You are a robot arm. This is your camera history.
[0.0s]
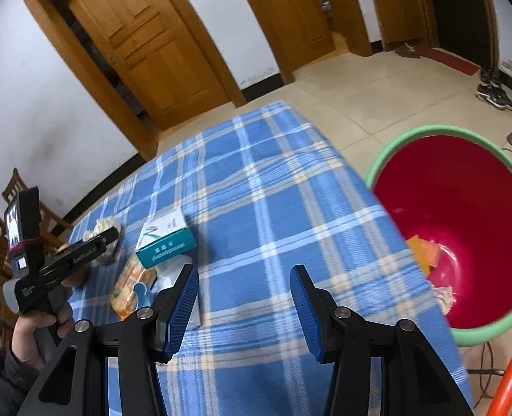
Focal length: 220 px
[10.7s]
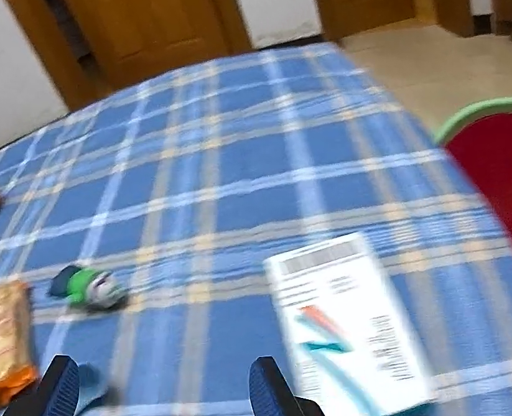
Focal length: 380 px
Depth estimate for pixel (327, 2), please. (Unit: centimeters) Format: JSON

{"estimate_cm": 170.6}

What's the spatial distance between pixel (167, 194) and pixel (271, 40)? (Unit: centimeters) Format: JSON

{"estimate_cm": 172.0}

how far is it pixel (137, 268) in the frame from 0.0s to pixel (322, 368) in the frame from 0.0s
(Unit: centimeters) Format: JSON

{"estimate_cm": 19.8}

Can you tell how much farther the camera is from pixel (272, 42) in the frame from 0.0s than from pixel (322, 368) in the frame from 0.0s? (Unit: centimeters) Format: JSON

{"estimate_cm": 126.0}

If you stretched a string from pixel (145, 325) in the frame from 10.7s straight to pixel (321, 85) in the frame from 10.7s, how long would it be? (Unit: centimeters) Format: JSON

{"estimate_cm": 26.9}

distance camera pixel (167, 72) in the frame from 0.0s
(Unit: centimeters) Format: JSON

{"estimate_cm": 156.0}

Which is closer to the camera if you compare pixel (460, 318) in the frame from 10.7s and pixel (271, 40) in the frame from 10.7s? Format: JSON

{"estimate": "pixel (460, 318) in the frame from 10.7s"}

